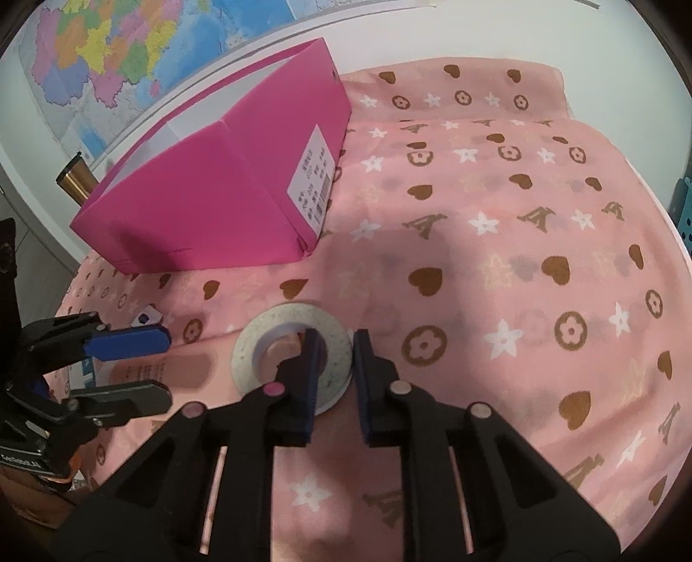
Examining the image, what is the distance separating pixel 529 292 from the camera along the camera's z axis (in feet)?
0.36

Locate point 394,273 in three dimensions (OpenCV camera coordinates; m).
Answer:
(0.033, 0.001, 0.146)

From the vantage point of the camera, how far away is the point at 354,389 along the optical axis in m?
0.11

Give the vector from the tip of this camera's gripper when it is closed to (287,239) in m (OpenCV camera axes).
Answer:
(-0.030, -0.055, 0.028)

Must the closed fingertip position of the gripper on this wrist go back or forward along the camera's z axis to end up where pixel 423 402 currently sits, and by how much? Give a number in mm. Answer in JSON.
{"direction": "back", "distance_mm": 59}

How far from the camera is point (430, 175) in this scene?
0.18 metres

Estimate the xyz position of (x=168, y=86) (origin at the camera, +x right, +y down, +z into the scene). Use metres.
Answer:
(-0.281, -0.310, 0.298)

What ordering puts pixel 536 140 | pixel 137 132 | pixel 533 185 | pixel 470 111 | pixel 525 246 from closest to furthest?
pixel 525 246 < pixel 533 185 < pixel 536 140 < pixel 470 111 < pixel 137 132

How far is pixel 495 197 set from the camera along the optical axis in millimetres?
152

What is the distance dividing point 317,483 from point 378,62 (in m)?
0.40

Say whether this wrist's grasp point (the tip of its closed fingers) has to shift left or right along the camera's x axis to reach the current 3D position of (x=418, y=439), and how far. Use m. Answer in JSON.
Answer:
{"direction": "right", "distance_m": 0.020}

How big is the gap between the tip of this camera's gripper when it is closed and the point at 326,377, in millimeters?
21

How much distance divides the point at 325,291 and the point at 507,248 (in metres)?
0.11

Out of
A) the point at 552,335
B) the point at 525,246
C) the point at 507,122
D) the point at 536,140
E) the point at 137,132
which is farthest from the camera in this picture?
the point at 137,132

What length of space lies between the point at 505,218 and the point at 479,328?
78 millimetres

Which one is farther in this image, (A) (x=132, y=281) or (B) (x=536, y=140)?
(A) (x=132, y=281)

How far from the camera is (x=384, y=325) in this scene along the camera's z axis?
129 mm

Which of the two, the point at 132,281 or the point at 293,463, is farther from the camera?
the point at 132,281

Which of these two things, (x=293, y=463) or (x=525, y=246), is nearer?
(x=293, y=463)

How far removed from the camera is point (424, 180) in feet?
0.60

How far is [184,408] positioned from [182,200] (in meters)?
0.12

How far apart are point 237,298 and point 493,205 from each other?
0.18 m

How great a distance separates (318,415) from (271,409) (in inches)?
1.95

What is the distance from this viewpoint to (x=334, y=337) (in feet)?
0.40

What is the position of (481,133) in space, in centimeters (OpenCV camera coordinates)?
(14.0, -13.3, 20.3)

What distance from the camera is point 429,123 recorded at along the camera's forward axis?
0.24 meters

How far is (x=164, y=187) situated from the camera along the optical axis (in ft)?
0.42
